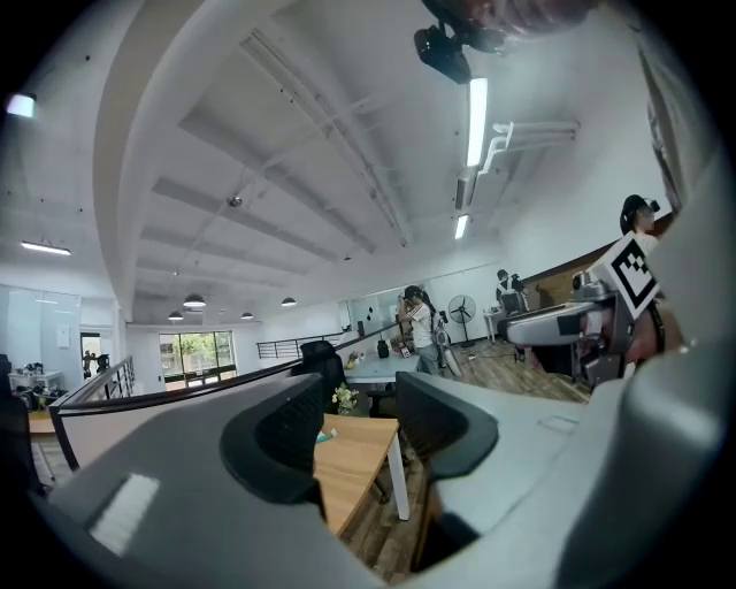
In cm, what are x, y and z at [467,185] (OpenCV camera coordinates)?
(153.1, -156.1, 210.4)

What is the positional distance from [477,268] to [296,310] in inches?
262.06

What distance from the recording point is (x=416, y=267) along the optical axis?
5533mm

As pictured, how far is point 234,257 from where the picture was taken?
415.2 cm

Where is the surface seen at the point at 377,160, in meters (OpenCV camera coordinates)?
(0.208, -1.963, 2.233)

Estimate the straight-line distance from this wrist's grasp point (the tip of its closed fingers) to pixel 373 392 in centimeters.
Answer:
144.3

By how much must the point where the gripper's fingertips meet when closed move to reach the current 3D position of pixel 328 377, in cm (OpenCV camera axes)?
(-30.0, 66.2, 120.9)

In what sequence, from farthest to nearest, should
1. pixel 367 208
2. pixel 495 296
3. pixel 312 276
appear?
pixel 312 276 → pixel 495 296 → pixel 367 208

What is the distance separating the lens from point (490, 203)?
10.610ft

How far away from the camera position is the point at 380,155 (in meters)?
2.198

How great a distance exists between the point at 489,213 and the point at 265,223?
5566mm

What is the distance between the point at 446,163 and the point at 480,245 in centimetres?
333.4

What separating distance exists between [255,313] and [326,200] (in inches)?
228.28

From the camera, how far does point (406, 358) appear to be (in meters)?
1.837

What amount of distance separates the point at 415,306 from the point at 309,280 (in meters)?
5.543

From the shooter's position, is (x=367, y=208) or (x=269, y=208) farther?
(x=367, y=208)

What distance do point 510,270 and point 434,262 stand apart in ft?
7.752

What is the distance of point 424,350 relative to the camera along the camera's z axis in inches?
72.18

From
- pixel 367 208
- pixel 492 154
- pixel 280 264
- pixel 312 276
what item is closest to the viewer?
pixel 492 154

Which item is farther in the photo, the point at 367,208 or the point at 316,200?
the point at 367,208

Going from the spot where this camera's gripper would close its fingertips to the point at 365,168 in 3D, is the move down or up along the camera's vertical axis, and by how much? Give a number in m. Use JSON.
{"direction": "up", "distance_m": 1.830}

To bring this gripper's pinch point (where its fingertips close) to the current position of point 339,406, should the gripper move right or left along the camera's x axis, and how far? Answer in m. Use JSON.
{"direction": "left", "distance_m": 0.196}

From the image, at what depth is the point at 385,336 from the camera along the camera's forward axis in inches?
137.86

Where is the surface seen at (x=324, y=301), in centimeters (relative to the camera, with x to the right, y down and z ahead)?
(-147.4, 41.2, 642.5)

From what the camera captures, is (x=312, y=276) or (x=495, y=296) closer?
(x=495, y=296)

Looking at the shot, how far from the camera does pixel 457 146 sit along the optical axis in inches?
78.79

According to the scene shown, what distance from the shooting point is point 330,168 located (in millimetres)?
2465
